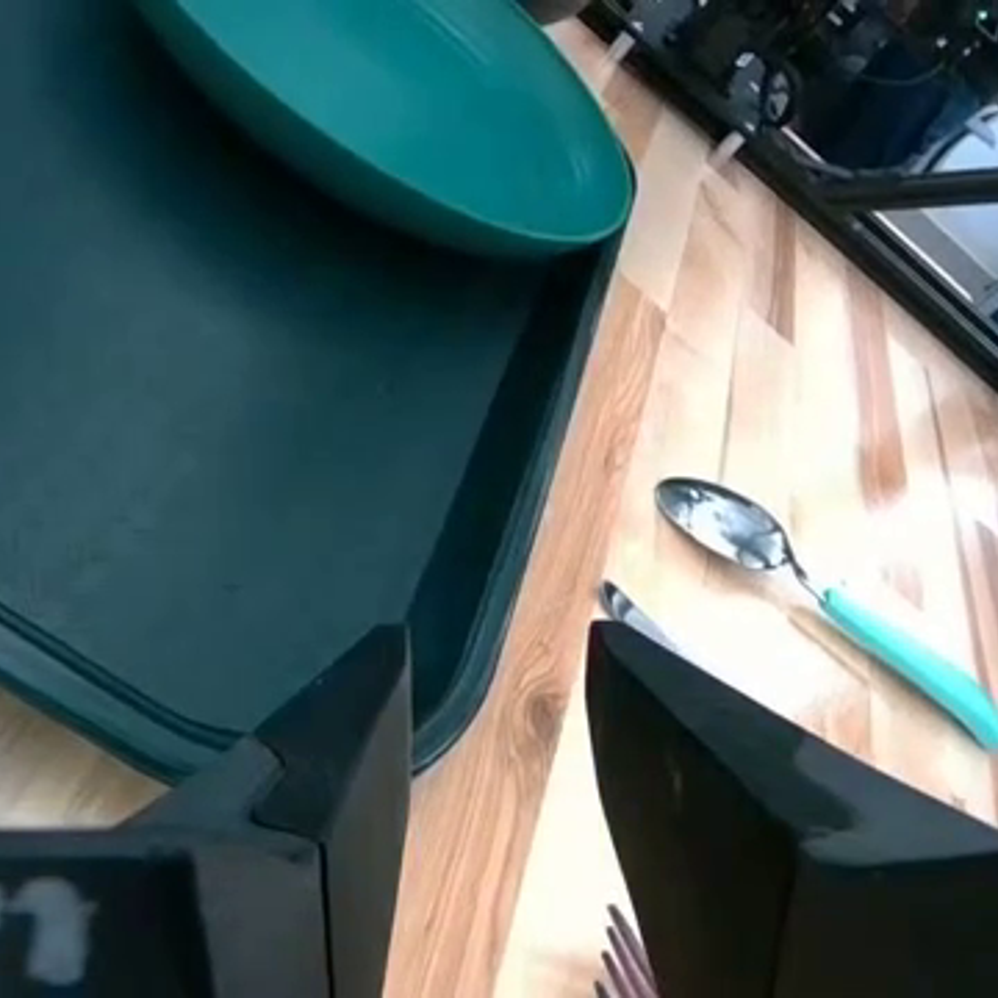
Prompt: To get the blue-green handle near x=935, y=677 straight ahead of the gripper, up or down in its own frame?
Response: Down.

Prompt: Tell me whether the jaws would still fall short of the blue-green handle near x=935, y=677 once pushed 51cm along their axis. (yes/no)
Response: No.

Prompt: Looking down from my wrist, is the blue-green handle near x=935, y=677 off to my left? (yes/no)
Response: No.

